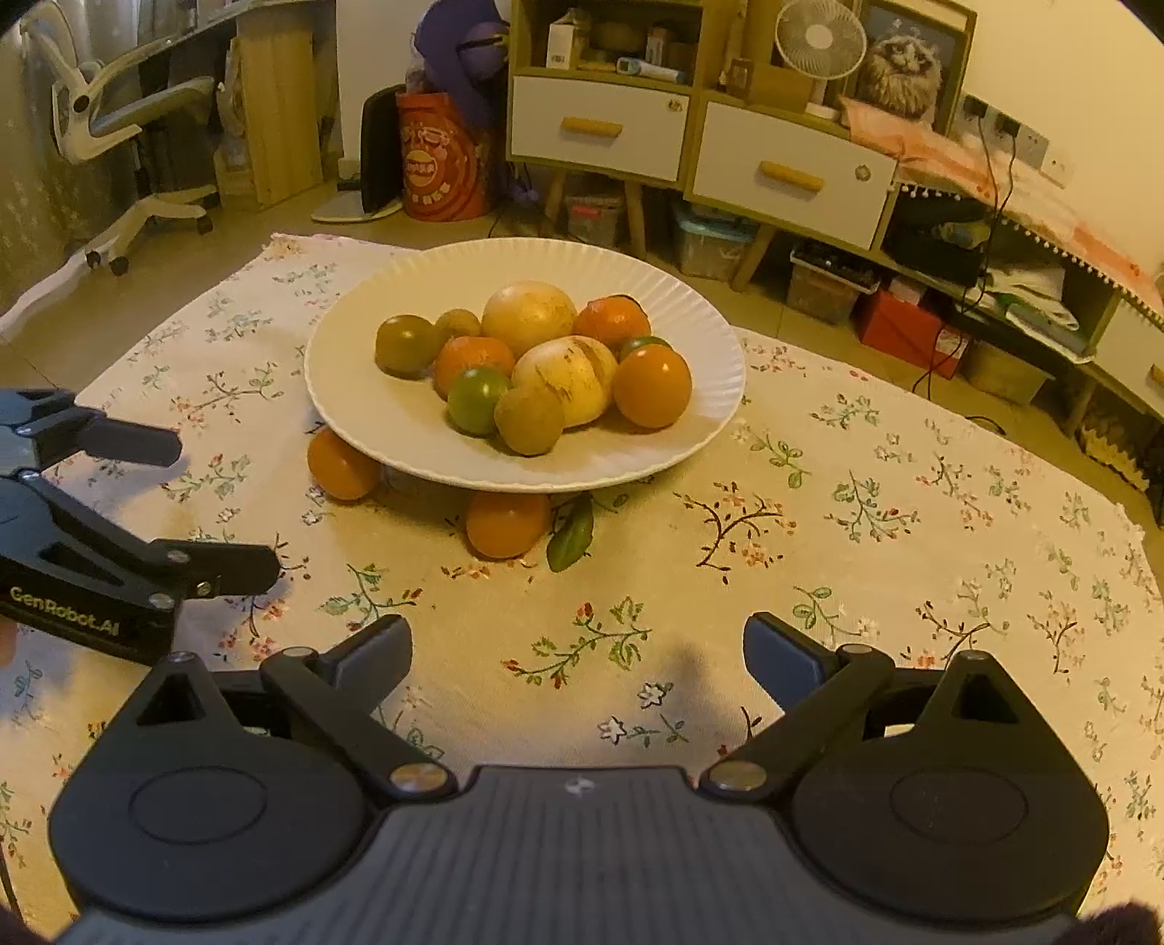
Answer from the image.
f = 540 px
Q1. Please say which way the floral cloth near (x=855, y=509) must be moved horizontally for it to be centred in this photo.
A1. left

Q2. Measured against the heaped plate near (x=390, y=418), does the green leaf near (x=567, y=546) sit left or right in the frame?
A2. right

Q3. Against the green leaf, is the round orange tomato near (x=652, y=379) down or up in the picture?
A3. up

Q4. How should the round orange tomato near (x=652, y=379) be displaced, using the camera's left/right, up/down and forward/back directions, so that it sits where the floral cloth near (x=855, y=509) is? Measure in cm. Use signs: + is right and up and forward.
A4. (10.4, -5.3, 2.7)

